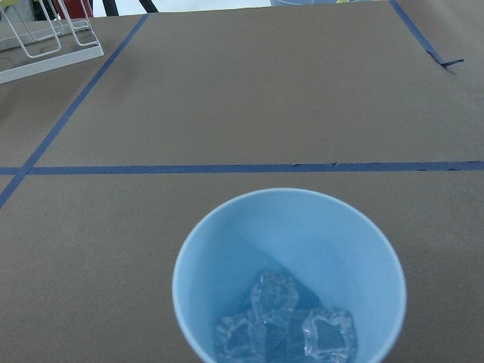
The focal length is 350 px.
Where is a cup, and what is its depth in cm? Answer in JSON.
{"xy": [303, 232], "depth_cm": 15.7}
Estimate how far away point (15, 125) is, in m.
0.368
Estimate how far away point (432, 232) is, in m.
0.229
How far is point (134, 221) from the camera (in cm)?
25.7
